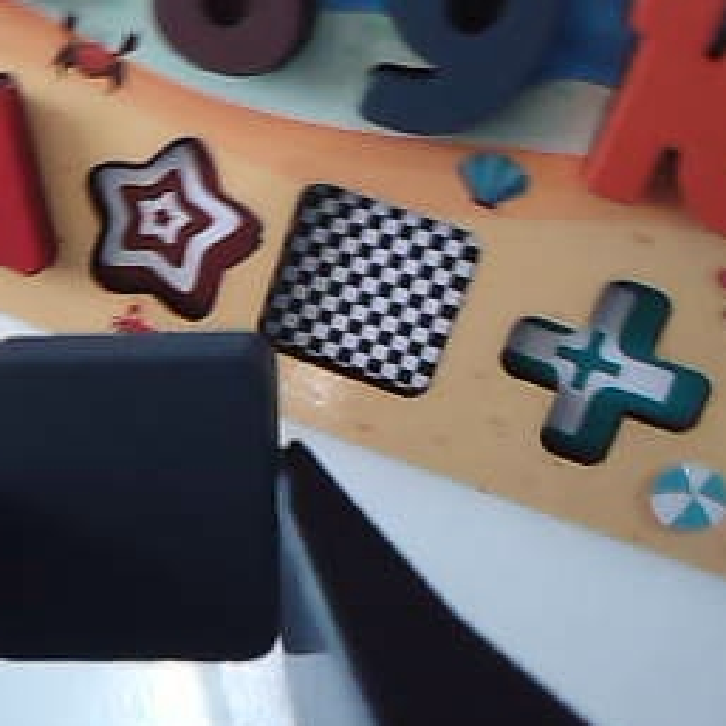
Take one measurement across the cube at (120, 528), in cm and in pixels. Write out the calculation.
True span ≈ 3.2 cm
Edges: (120, 334), (120, 659)
Apparent span = 659 - 334 = 325 px
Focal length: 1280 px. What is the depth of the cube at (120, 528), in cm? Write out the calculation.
Depth = focal length × true span / apparent span = 1280 × 3.2 / 325 = 12.6 cm
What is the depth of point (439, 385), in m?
0.239
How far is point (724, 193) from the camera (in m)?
0.214
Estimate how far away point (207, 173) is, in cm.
23.9
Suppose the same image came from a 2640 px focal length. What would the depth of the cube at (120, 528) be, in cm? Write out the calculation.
Depth = focal length × true span / apparent span = 2640 × 3.2 / 325 = 26.0 cm
